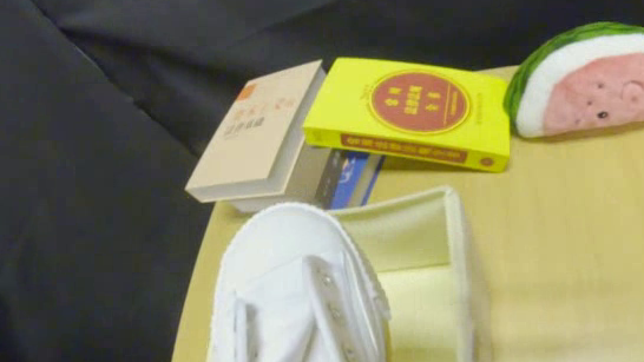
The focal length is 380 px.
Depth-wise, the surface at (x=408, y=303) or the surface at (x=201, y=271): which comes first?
the surface at (x=408, y=303)
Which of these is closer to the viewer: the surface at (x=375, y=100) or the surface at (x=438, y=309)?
the surface at (x=438, y=309)
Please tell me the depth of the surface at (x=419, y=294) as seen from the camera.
392 millimetres
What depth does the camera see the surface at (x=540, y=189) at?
420 millimetres
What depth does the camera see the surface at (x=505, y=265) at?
377 millimetres
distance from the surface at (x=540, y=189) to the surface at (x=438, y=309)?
218 millimetres
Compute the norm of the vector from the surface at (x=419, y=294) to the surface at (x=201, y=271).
357 millimetres
